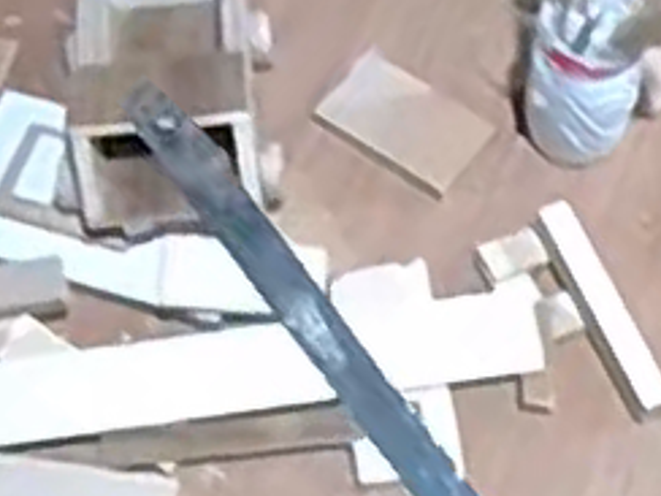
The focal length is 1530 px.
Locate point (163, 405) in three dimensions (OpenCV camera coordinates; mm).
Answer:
(-85, 81, 791)

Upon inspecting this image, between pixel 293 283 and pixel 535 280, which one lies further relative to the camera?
pixel 535 280

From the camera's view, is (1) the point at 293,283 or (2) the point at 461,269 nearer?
(1) the point at 293,283

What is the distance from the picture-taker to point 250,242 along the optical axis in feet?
0.859

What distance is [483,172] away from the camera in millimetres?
877

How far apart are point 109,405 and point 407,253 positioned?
18.5 cm

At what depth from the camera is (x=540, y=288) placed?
2.751 ft

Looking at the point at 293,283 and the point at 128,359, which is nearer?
the point at 293,283

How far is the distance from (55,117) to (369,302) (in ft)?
0.672

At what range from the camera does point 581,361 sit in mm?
808

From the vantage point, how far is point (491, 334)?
2.648 ft

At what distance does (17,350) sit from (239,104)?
17.1cm

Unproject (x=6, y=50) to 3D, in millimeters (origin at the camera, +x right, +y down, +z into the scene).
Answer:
(-186, -114, 910)

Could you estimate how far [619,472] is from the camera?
0.785m

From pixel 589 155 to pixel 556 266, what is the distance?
73 millimetres

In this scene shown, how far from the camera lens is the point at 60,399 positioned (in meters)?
0.793

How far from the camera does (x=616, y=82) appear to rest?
816 millimetres

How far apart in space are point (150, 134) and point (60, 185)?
0.603m

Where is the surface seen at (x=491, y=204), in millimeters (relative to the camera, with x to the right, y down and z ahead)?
(91, -25, 867)

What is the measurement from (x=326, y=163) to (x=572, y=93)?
15.7 centimetres

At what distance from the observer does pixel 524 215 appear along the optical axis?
2.837 ft
